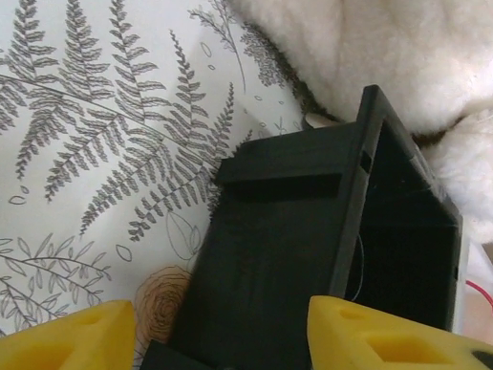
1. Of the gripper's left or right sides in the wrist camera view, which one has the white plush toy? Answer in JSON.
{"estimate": "right"}
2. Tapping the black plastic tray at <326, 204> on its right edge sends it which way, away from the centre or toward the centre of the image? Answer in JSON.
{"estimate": "toward the centre"}
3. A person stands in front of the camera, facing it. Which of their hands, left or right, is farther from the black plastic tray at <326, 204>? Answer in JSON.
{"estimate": "right"}
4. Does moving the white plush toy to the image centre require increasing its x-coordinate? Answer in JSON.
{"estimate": "no"}
